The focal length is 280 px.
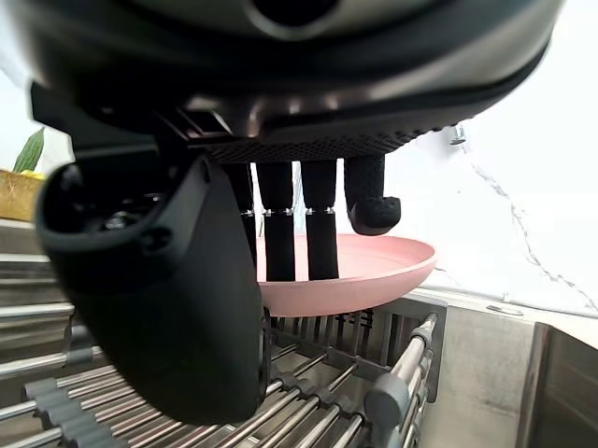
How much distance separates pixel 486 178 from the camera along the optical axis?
0.380 meters

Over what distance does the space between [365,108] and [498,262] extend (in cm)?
40.3

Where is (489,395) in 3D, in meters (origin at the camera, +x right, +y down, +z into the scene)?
(0.147, 0.133, 0.223)

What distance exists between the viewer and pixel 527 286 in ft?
1.146

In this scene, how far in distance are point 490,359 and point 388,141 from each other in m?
0.240

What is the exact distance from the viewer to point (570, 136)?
0.347 m

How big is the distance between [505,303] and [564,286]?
0.067 m

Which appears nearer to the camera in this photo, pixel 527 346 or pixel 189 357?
pixel 189 357

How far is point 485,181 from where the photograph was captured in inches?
14.99

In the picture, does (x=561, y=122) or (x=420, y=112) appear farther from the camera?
(x=561, y=122)

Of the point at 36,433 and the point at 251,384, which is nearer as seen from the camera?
the point at 251,384

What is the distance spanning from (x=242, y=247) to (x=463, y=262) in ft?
1.294

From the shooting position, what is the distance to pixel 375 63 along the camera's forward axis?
4.2 cm

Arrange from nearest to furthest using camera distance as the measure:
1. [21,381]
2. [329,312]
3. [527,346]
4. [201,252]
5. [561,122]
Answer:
[201,252]
[329,312]
[21,381]
[527,346]
[561,122]

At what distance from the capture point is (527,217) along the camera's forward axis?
1.171 feet

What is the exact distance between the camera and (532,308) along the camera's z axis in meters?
0.346

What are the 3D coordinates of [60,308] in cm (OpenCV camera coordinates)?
(-15.4, 5.0, 17.7)

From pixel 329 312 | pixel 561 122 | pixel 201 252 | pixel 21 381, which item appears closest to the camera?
pixel 201 252

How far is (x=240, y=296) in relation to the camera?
2.43 inches

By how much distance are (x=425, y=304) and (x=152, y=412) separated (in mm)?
212

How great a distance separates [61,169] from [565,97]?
0.508m

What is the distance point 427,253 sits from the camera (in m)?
0.192

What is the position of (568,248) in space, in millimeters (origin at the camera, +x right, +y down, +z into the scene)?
(319, 24, 336)
